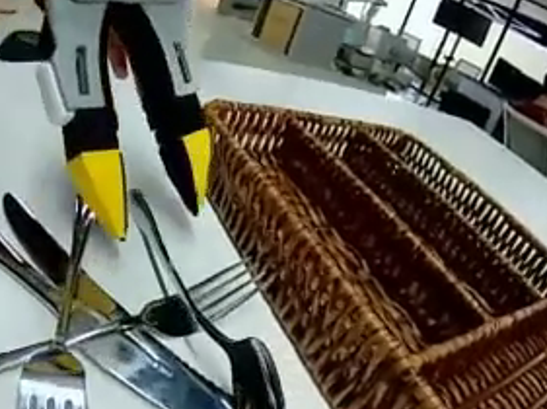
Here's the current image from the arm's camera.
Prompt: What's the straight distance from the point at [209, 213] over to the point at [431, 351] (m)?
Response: Approximately 0.177 meters.

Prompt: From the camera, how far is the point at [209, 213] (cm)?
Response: I'd say 28.4 centimeters.

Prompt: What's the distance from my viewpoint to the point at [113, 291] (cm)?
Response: I'd estimate 19.4 centimeters.

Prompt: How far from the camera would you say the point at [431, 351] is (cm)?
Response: 16.0 centimeters.

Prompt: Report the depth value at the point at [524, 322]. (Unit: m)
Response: Roughly 0.217 meters from the viewpoint.

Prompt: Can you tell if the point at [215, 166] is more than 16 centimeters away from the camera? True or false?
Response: True.

